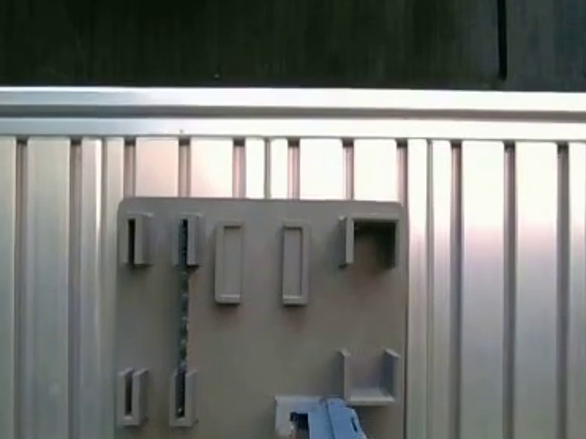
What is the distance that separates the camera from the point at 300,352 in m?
0.436

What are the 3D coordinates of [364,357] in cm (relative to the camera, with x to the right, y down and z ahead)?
(5.0, 9.8, 43.7)

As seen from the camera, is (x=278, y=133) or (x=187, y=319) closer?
(x=187, y=319)

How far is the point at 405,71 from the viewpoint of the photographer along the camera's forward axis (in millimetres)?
1316

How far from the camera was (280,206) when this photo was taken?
1.476ft

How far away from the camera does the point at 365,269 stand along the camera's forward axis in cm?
44.6

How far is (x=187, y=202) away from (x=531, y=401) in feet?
0.946

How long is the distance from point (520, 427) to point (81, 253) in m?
0.344

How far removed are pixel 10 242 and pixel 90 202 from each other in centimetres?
6.5

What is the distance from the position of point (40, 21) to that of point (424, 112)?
3.593 feet

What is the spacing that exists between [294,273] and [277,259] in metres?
0.016

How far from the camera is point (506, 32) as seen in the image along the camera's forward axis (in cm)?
133.1

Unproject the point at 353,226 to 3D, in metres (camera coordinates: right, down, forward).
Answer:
(0.039, 0.005, 0.413)

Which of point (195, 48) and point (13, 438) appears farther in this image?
point (195, 48)

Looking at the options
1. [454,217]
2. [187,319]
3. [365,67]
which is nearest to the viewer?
[187,319]

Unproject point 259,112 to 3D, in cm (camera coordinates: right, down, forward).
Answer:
(-2.4, -7.7, 46.9)

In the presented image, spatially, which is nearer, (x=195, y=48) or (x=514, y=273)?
(x=514, y=273)

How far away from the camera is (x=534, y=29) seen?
52.55 inches

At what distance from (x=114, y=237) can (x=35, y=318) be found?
0.081 m

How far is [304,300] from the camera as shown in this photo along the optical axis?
0.432 metres

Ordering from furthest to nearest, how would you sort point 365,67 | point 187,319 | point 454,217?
point 365,67 → point 454,217 → point 187,319

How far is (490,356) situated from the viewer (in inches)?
17.61

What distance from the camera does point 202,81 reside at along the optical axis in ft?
4.294
